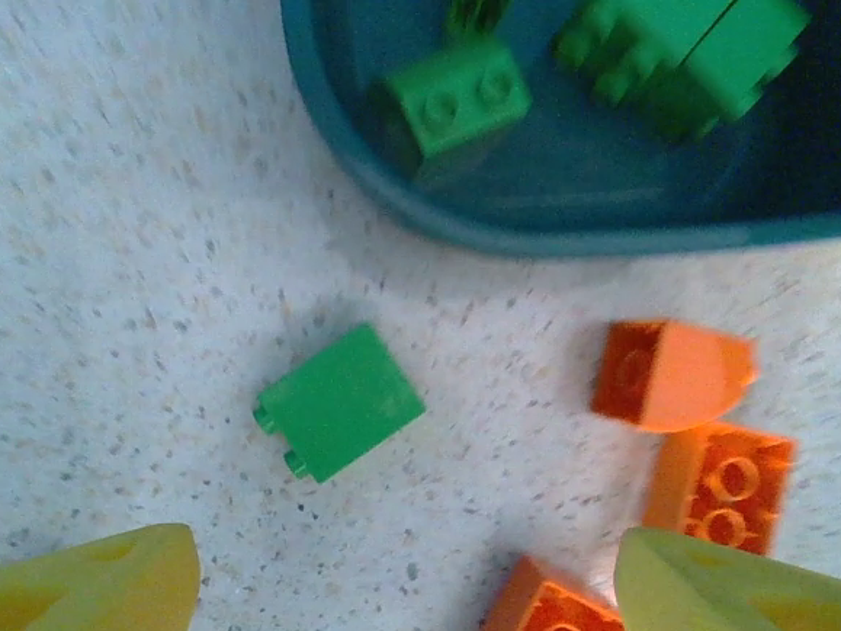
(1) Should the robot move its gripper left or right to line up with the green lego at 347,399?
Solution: Left.
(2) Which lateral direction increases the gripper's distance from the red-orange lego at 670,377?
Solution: Left.
